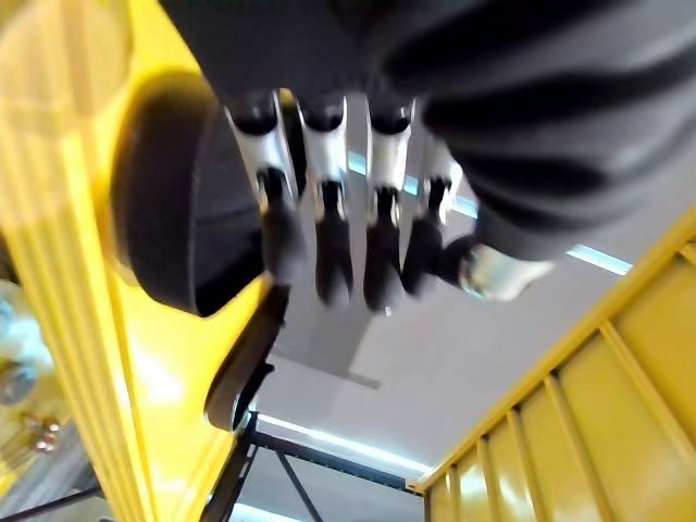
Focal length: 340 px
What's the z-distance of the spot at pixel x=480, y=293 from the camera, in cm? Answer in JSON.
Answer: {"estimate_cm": 10.9}
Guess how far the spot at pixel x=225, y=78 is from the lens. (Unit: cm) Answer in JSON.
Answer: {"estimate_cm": 8.2}
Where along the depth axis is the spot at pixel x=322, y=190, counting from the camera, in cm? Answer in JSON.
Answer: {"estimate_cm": 14.3}
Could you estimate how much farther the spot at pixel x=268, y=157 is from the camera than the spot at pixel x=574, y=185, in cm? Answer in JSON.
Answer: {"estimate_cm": 6.2}
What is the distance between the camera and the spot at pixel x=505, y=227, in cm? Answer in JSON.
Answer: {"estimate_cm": 7.7}
